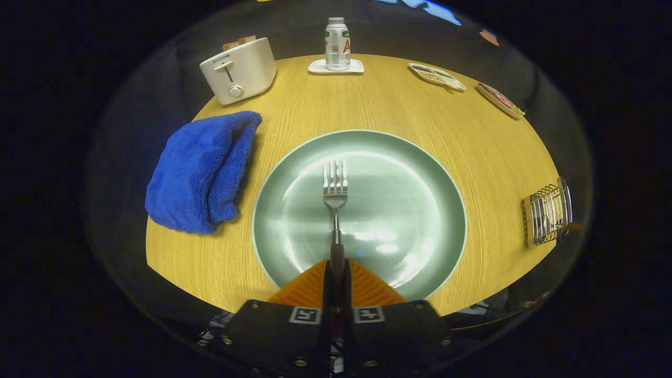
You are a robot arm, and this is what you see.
- Determine whether the point at column 386, row 247 is positioned farther from the camera than the point at column 331, row 117.
A. Yes B. No
- B.
- Determine whether the point at column 299, row 203 is positioned farther from the camera than the point at column 410, row 83.
A. Yes B. No
- B.
- What distance is the point at column 464, row 241 from the camera at?
A. 18.8 cm B. 27.9 cm C. 41.6 cm D. 12.6 cm
- D.
- I'd like the distance from the camera to the point at column 365, row 233.
A. 15.5 cm B. 32.2 cm
- A.
- Determine the distance from the point at column 388, row 237 to the point at column 331, row 117.
A. 10.8 cm B. 20.2 cm C. 5.8 cm D. 37.7 cm
- B.
- Taking 26 cm as the threshold, is the point at column 388, row 237 beyond it from the camera?
A. No B. Yes
- A.
- need distance the point at column 410, row 83 to the point at column 464, row 241
A. 38.6 cm B. 17.7 cm
- A.
- Tell me how far it is between the point at column 299, row 203 and the point at column 386, row 247.
A. 9.8 cm B. 20.4 cm
- A.
